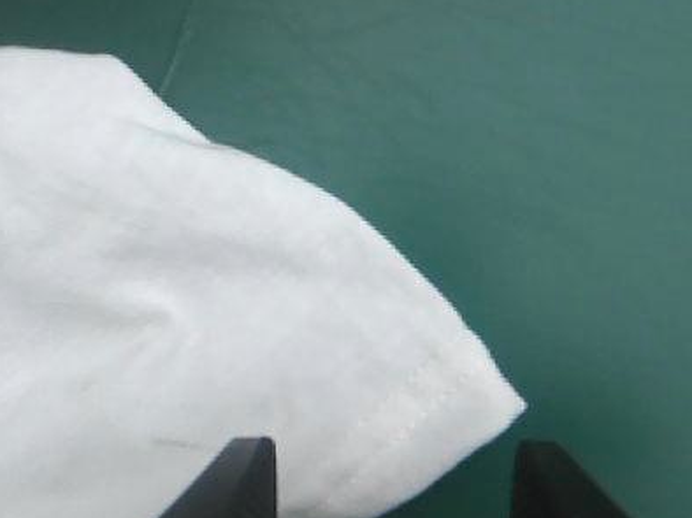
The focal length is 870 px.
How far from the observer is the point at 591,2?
0.542 ft

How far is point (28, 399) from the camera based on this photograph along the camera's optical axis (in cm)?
16.1

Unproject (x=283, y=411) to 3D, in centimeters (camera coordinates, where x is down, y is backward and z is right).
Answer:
(2.8, -16.1, -1.2)

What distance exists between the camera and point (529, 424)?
16.4cm

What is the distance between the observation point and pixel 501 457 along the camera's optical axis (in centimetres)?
16.5

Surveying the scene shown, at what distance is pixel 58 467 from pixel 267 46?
0.087 m

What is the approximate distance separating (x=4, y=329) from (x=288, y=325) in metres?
0.051

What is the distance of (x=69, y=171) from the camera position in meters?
0.159

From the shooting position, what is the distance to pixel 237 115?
16.7cm

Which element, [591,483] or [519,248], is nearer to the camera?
[591,483]

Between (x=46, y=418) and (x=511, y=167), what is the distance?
0.320 ft

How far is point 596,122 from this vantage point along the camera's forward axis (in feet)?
0.539

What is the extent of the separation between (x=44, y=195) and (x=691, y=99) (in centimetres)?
12.1

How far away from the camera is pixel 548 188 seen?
0.164 meters

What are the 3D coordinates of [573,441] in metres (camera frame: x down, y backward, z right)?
(0.035, -0.164, 0.043)

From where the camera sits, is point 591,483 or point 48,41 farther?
point 48,41

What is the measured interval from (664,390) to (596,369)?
13mm

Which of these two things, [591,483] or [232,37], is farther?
[232,37]

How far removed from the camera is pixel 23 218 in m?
0.160

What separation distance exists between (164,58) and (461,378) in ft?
0.272

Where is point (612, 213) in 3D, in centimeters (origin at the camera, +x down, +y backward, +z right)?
(-0.9, -16.4, 5.1)
